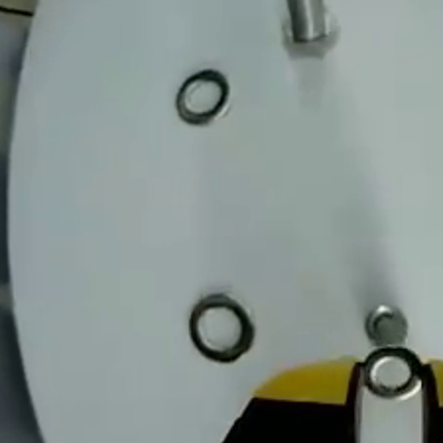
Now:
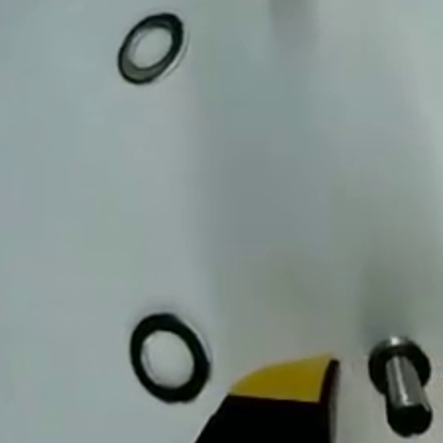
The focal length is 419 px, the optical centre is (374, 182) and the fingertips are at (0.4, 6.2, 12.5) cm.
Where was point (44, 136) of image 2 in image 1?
[108, 161]
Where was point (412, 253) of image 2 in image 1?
[402, 264]
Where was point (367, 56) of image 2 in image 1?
[367, 109]
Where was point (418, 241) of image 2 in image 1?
[406, 255]
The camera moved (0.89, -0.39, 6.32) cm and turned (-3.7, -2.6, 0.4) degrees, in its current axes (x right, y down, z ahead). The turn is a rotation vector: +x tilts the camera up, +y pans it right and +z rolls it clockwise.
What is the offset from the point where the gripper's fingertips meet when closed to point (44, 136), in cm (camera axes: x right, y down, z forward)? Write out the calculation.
Same point in image 1: (108, 161)
Lens distortion: too large to triangulate
Depth by eye: about 15.0 cm
Right of the camera: about -15.4 cm
Down from the camera: about -2.1 cm
From the fingertips = (right, down, depth) - fingertips = (-15.4, -2.1, 15.0) - (0.4, 6.2, 12.5) = (-15.8, -8.3, 2.5) cm
Between the fingers? no
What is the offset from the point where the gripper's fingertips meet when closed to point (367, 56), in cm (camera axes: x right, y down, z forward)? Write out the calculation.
Same point in image 1: (367, 109)
Lens distortion: too large to triangulate
Depth by eye: about 15.6 cm
Right of the camera: about -0.3 cm
Down from the camera: about -4.9 cm
From the fingertips = (right, down, depth) - fingertips = (-0.3, -4.9, 15.6) - (0.4, 6.2, 12.5) = (-0.7, -11.1, 3.1) cm
Between the fingers? no
